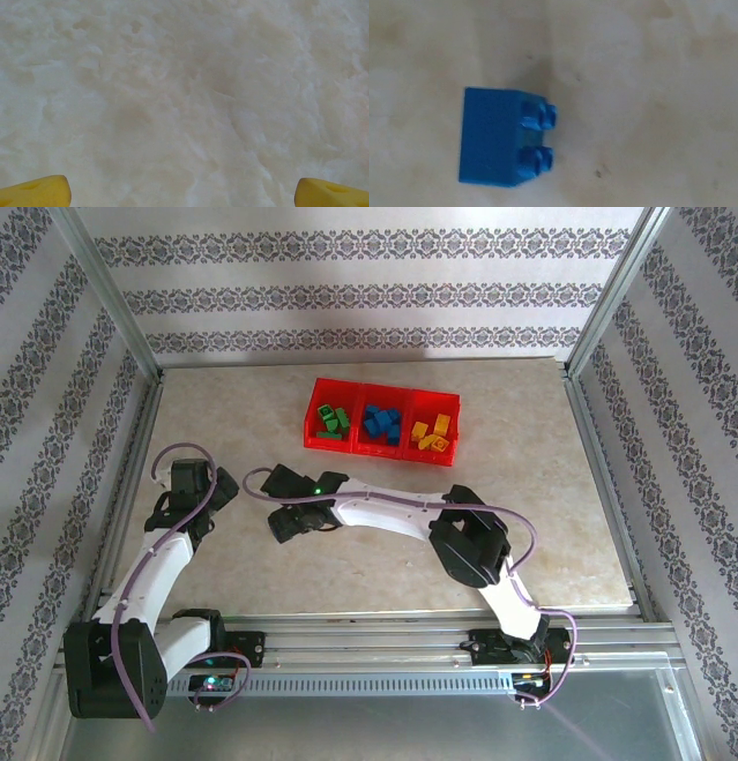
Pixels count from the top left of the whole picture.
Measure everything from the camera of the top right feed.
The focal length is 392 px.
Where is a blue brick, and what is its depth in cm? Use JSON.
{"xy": [504, 138], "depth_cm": 12.5}
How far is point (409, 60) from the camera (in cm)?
16.2
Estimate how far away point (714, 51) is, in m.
0.146
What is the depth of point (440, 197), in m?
0.161
